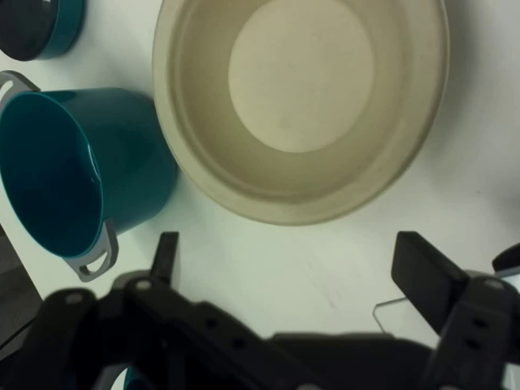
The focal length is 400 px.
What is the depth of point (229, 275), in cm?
29.8
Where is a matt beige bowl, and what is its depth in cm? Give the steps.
Position in the image: (300, 82)
Endpoints: (158, 112), (435, 112)
Size in pixels = 435 - 158 = 277 px
Physical size ≈ 15.1 cm
Depth = focal length × physical size / size in pixels = 400 × 15.1 / 277 = 21.8 cm
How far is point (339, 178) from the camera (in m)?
0.20
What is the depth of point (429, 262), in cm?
13.2
